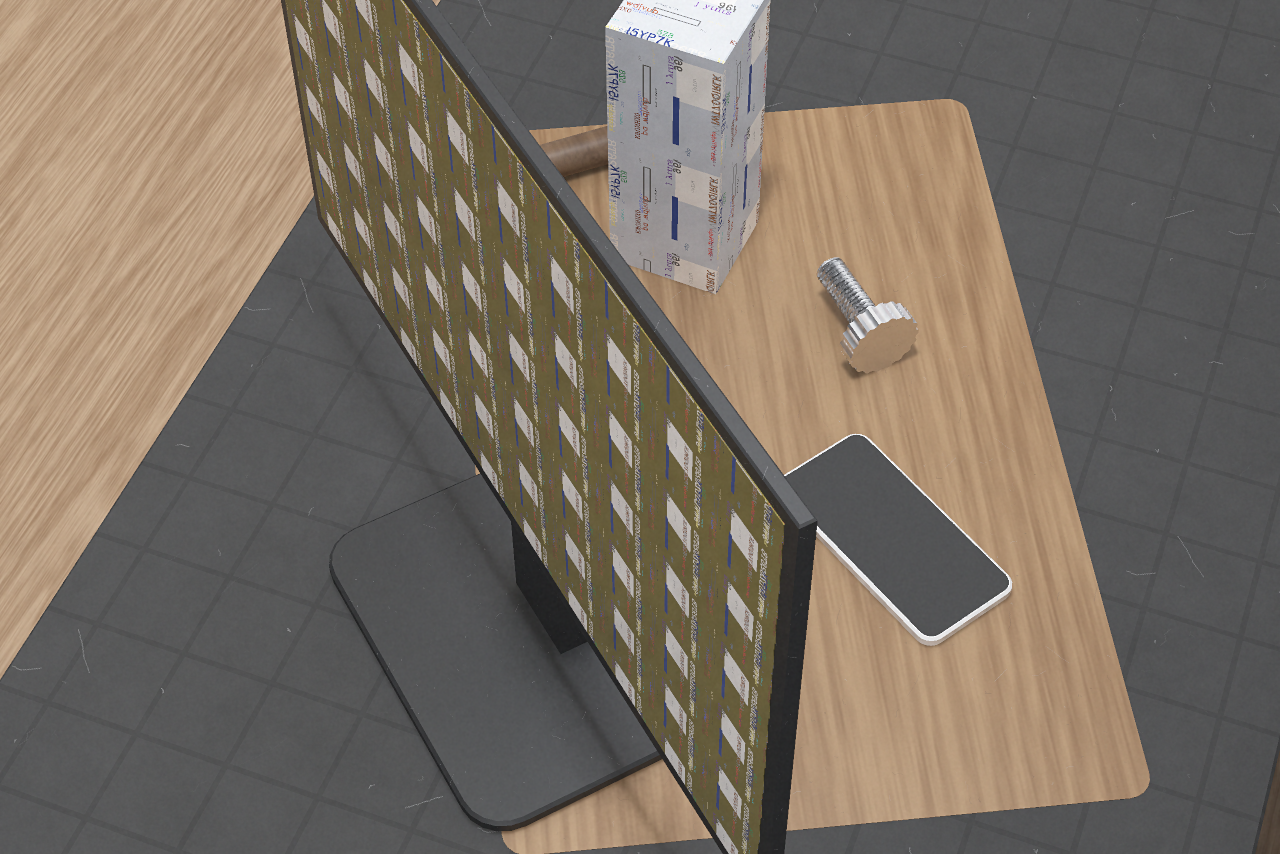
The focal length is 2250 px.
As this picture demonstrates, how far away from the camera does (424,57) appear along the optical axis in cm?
100.2

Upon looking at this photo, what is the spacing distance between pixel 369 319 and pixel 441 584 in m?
0.218

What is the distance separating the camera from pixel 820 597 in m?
1.301

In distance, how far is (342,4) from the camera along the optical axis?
3.587ft

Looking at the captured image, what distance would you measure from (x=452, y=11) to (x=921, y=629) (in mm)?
608

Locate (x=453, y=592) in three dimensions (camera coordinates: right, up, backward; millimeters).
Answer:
(-107, -95, -1292)

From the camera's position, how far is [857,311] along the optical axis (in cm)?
139.5

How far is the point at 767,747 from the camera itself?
3.119ft

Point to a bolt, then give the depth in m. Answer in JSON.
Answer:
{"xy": [868, 322], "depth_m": 1.371}

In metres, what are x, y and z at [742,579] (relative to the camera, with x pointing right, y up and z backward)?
(0.041, -0.060, -0.890)

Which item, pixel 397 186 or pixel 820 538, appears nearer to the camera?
pixel 397 186

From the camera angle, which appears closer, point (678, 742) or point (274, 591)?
point (678, 742)

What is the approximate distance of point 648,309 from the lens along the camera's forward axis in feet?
2.870

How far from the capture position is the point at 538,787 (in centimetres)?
121.5

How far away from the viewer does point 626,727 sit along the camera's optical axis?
123.7cm

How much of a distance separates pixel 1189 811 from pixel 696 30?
51.9 cm

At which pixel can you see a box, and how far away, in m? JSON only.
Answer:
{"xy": [685, 133], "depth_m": 1.343}

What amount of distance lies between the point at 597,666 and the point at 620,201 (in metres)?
0.317

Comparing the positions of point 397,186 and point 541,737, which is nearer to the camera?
point 397,186
